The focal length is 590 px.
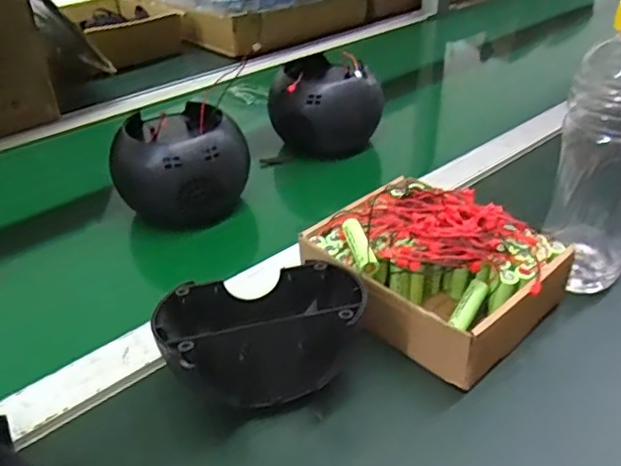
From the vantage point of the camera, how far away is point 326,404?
1.275 feet

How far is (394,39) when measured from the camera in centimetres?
116.7

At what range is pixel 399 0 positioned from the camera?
1.137m

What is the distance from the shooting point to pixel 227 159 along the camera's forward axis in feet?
1.803

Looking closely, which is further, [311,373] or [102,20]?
[102,20]

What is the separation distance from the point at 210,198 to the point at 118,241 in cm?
18.0

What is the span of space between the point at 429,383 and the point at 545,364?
0.088 m

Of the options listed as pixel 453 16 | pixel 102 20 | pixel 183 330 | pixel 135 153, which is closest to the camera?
pixel 183 330

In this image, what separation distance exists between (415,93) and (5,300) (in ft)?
3.025

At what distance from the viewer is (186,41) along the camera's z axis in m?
1.024

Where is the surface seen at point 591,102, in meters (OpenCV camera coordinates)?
(0.192, -0.089, 0.398)

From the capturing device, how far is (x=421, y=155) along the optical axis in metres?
1.312

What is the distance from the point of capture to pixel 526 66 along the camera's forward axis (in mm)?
1449

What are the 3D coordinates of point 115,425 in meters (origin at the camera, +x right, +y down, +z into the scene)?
(-0.129, 0.128, 0.391)

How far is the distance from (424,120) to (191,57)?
0.535 metres

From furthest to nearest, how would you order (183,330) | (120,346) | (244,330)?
(120,346) > (183,330) > (244,330)

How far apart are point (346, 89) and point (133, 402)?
394 millimetres

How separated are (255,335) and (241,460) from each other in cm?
8.0

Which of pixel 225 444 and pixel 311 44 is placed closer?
pixel 225 444

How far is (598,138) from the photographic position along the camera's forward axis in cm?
40.9

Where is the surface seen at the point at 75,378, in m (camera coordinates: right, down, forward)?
(-0.164, 0.101, 0.411)

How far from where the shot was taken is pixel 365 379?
15.91 inches

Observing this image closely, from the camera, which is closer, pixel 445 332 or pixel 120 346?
pixel 445 332
